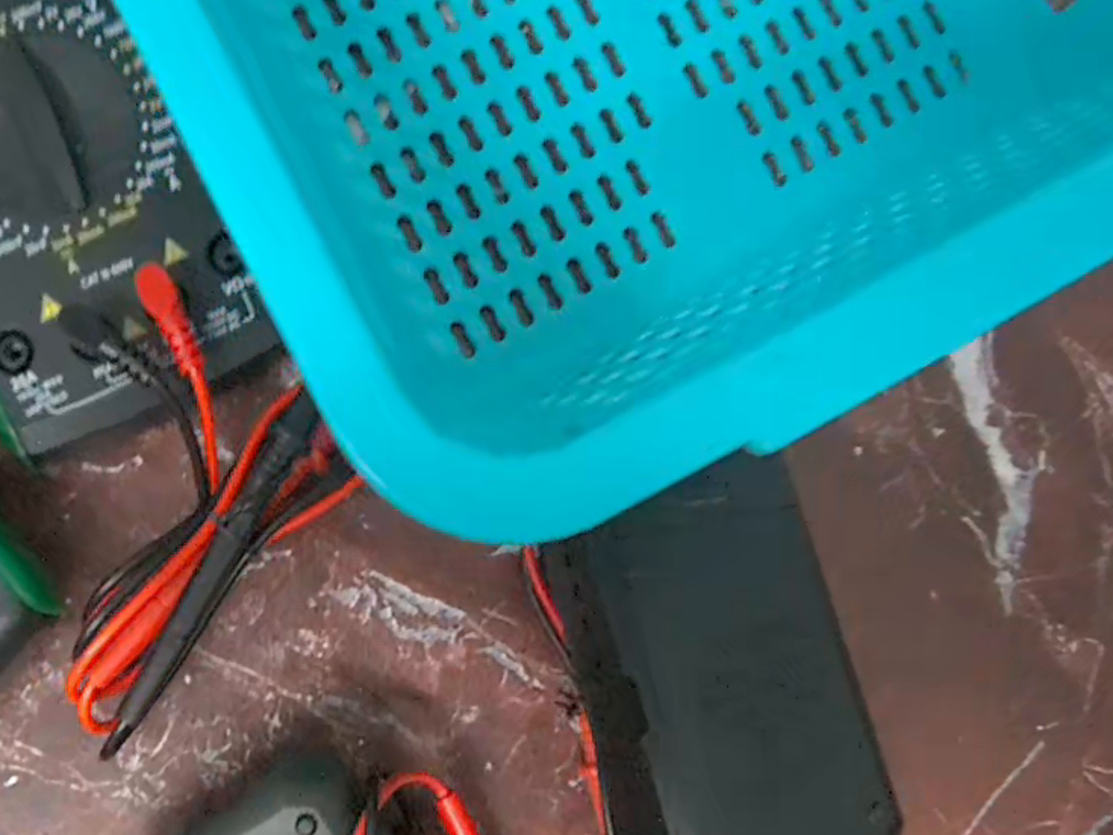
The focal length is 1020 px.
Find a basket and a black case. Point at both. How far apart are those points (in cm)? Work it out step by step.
Basket: pixel (698, 20), depth: about 29.0 cm
Black case: pixel (748, 796), depth: about 22.4 cm
Gap across the image: about 19.1 cm
Depth gap = 29.0 - 22.4 = 6.6 cm
Straight-line distance = sqrt(gap across the image^2 + depth gap^2) = sqrt(19.1^2 + 6.6^2) = 20.2 cm
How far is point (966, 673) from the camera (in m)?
0.28
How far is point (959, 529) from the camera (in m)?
0.29
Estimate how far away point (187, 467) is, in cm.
27.1
